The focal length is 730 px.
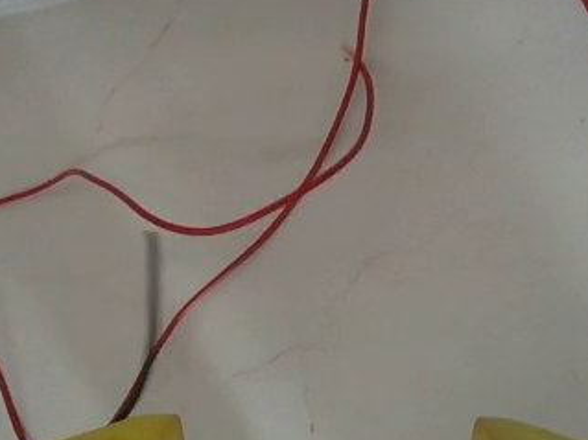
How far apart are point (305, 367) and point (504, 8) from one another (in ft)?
0.60

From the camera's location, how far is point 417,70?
0.33 m

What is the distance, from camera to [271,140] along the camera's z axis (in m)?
0.35

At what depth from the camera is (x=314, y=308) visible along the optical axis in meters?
0.33

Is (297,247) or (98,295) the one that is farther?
(98,295)

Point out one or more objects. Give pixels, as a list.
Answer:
- loose red cable [284, 203]

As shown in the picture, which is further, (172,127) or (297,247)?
(172,127)

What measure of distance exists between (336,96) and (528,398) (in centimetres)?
15.7

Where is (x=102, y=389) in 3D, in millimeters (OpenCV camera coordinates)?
(-94, 83, 362)

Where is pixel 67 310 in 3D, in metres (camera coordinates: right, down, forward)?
(-0.116, 0.046, 0.376)

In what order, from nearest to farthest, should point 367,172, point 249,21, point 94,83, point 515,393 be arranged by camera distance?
1. point 515,393
2. point 367,172
3. point 249,21
4. point 94,83

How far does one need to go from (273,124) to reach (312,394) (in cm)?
12.7

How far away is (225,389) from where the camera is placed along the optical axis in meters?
0.34

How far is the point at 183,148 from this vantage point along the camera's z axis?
0.36 meters

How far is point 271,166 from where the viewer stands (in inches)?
13.58

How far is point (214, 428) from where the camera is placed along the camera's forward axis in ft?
1.10

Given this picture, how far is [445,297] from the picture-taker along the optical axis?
0.31m

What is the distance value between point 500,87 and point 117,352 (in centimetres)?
22.1
